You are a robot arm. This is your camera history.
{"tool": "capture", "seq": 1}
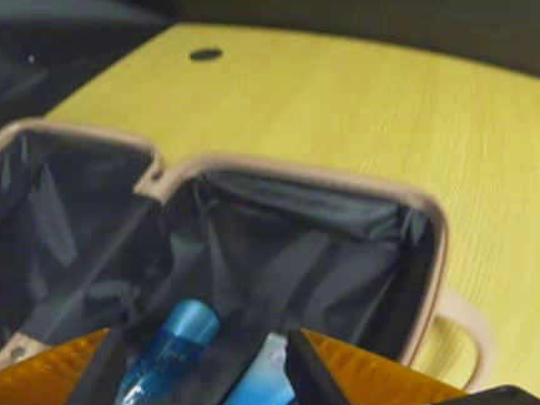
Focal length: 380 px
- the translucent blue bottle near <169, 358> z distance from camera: 25.5 centimetres
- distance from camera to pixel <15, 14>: 42.1 centimetres
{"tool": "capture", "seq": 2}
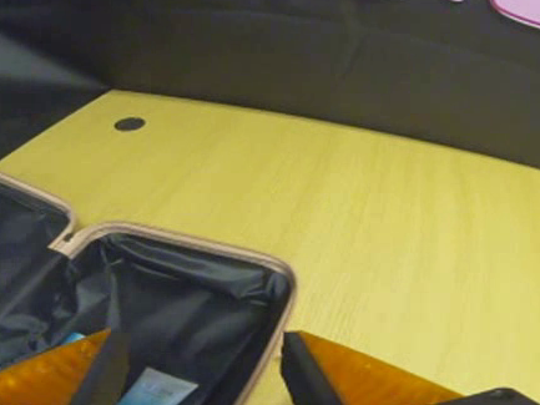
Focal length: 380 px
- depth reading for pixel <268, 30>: 49.3 centimetres
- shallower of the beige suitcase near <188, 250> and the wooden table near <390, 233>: the beige suitcase
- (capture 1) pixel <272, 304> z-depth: 29.8 centimetres
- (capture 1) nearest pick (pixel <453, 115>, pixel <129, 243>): pixel <129, 243>
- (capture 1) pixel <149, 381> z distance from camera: 24.3 centimetres
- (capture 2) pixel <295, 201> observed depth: 51.9 centimetres
